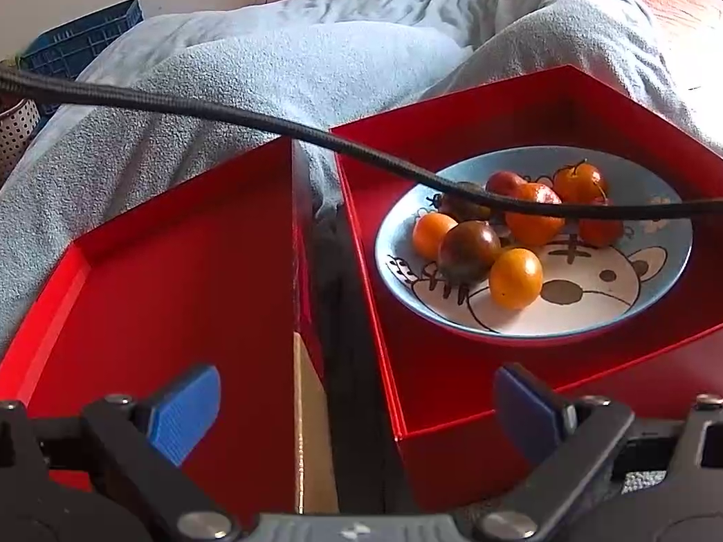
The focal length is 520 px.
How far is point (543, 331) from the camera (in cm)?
28.1
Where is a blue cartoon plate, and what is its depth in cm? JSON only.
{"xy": [591, 286], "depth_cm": 29.7}
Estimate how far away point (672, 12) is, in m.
1.013
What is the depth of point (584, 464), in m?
0.076
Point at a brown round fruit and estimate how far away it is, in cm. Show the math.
Pixel: (468, 249)
Opposite edges: (448, 280), (487, 223)
Span in the image = √((487 - 448)² + (280 - 223)²) = 69 px
Physical span ≈ 4.2 cm
Depth = focal length × physical span / span in the image = 520 × 4.2 / 69 = 31.7 cm
